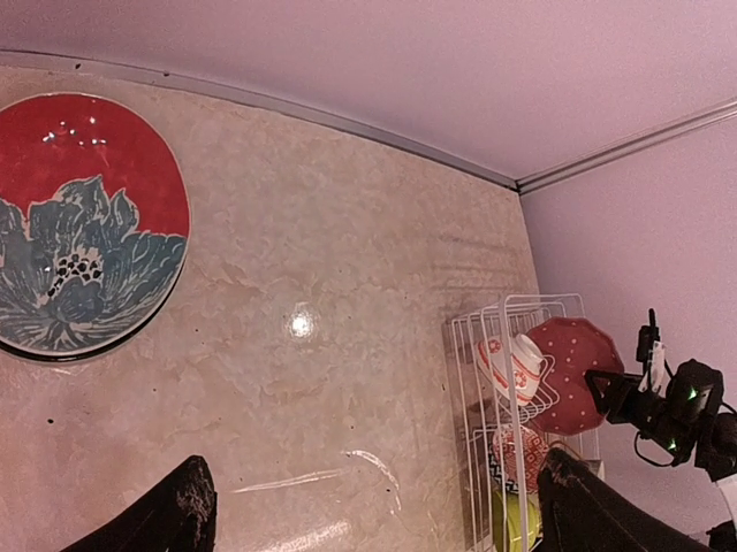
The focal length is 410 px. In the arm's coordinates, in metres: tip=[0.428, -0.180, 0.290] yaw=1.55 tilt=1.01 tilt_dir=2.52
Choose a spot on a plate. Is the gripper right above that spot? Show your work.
Plate: at (96, 206)
Going straight down, the gripper lands at: (151, 422)
Gap right in the picture ~ -0.075 m
Gap up in the picture ~ 0.162 m
Picture right, in the arm's axes = (cos(yaw), sin(yaw)) = (cos(1.55), sin(1.55)) = (0.021, 1.000)
Picture up, in the arm's axes = (-sin(yaw), cos(yaw)) = (-1.000, 0.021)
Move = gap right * picture right + gap up * picture up = -0.075 * (0.021, 1.000) + 0.162 * (-1.000, 0.021) = (-0.164, -0.072) m
New position = tip + move = (0.428, -0.180) + (-0.164, -0.072) = (0.264, -0.252) m
Distance to move = sqrt((-0.164)**2 + (-0.072)**2) = 0.179 m
Lined up (within 0.02 m)? 0.179 >= 0.02, so no
